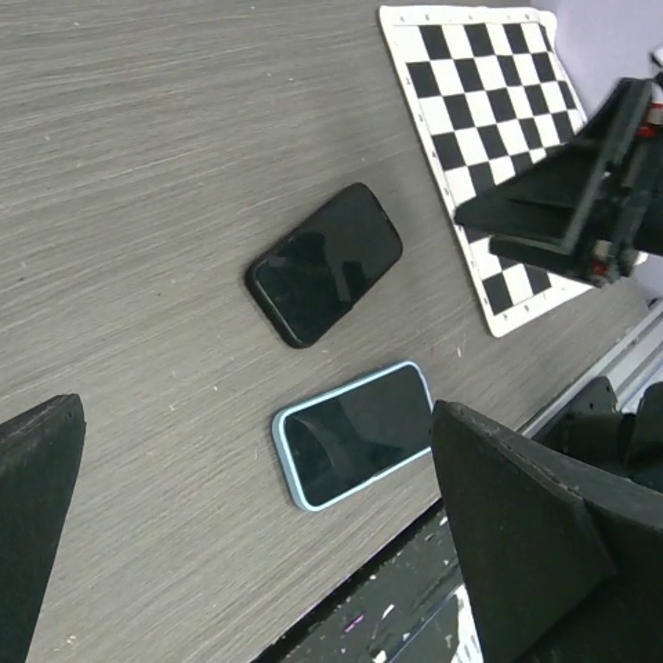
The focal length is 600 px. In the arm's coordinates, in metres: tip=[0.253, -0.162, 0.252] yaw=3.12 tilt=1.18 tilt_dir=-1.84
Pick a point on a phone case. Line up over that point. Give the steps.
Phone case: at (369, 379)
Where the gripper would land: (51, 446)
Error right in the picture ≈ 0.234 m
Error up in the picture ≈ 0.058 m
Picture right, in the arm's axes = (cos(yaw), sin(yaw)) = (cos(3.12), sin(3.12)) = (-1.000, 0.022)
Picture up, in the arm's axes = (-sin(yaw), cos(yaw)) = (-0.022, -1.000)
Move = error right × picture right + error up × picture up = 0.234 × (-1.000, 0.022) + 0.058 × (-0.022, -1.000) = (-0.235, -0.053) m
Goal = tip + move = (0.253, -0.162) + (-0.235, -0.053) = (0.018, -0.215) m
Length of the move = √((-0.235)² + (-0.053)²) = 0.241 m
Already lined up (within 0.02 m)? 0.241 ≥ 0.02, so no
